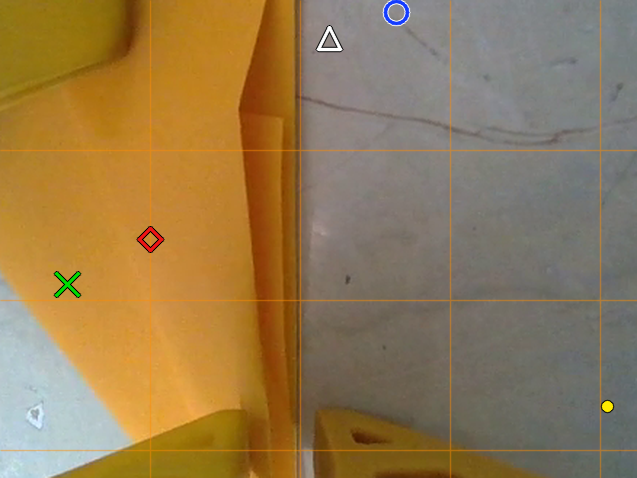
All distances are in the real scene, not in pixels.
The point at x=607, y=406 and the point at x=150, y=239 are 2.7 inches apart.
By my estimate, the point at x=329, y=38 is 2.7 inches from the camera.
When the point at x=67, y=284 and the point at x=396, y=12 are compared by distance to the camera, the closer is the point at x=396, y=12.
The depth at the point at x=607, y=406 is 2.8 inches.
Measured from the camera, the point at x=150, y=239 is 3.6 inches away.
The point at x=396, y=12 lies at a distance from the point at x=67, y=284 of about 3.1 inches.
